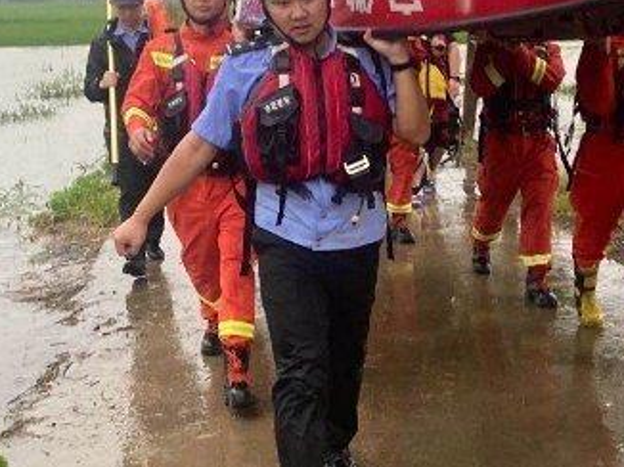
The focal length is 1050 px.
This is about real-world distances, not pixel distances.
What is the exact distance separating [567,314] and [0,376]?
273cm

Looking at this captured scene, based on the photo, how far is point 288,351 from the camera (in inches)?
120

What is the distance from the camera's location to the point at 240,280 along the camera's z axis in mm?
4319

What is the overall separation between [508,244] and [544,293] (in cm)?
156

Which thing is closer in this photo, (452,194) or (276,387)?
(276,387)

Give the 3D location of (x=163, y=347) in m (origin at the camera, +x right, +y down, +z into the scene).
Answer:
(-0.70, 0.54, 5.04)

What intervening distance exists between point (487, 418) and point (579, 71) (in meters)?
1.59

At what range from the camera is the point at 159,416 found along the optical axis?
418cm

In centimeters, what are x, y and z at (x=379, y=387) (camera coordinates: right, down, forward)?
(29, 65, 440)

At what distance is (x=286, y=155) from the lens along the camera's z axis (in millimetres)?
3006

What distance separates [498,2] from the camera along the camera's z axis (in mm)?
2829

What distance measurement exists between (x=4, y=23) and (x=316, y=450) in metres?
52.5

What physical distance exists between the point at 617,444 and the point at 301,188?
5.17 feet

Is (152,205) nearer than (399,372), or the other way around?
(152,205)

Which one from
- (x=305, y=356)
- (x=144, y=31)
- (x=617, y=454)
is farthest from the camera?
(x=144, y=31)

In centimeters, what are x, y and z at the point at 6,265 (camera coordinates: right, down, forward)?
(-205, 21, 727)

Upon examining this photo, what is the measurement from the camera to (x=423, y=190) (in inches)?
324

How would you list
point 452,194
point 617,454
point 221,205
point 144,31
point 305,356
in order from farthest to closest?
point 452,194, point 144,31, point 221,205, point 617,454, point 305,356

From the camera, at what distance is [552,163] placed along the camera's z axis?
5319 mm

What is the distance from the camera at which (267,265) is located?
311cm

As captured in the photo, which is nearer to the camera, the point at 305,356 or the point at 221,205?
the point at 305,356

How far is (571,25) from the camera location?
3564mm

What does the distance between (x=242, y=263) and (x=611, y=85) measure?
5.72ft
